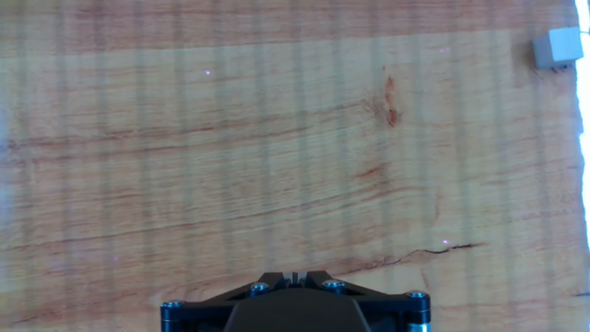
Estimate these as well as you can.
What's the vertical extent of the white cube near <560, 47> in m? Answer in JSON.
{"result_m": 0.031}
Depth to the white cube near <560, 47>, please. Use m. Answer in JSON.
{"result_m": 0.397}
